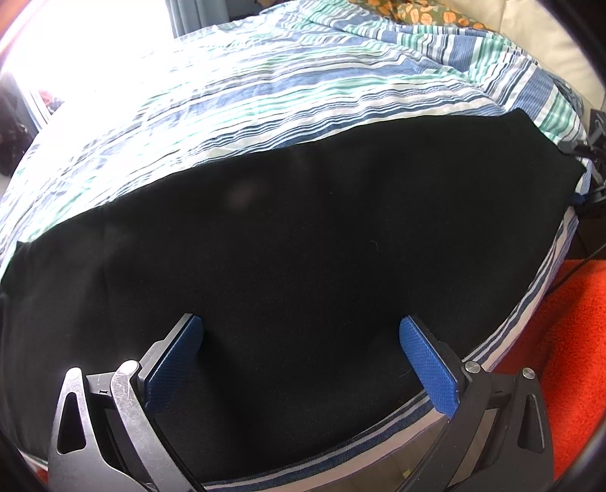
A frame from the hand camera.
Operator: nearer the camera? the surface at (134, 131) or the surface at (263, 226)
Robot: the surface at (263, 226)
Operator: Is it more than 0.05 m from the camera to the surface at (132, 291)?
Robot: yes
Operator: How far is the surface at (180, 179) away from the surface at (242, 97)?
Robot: approximately 0.179 m
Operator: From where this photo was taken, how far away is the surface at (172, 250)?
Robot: approximately 0.120 m
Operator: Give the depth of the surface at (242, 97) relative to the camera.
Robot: approximately 0.246 m
